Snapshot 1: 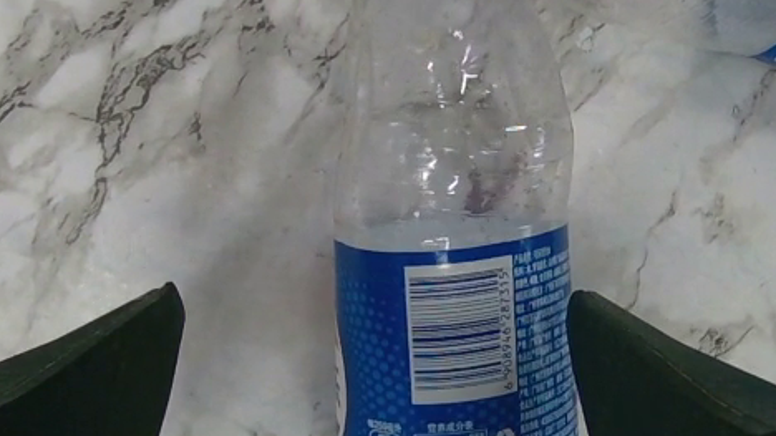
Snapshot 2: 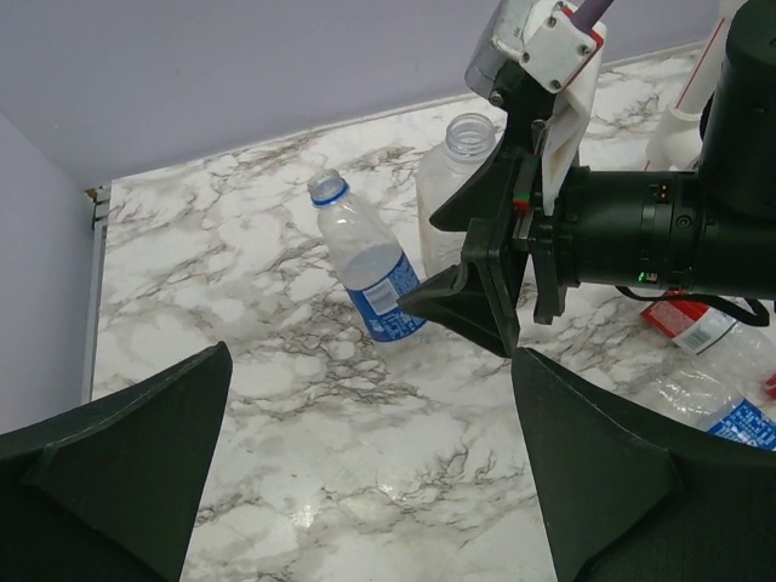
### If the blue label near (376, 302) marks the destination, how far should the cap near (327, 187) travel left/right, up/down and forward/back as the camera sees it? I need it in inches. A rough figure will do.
right by 1, down by 4, forward by 2

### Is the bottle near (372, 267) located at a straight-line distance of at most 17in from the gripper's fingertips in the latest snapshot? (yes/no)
yes

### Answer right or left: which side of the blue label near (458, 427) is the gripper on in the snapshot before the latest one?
left

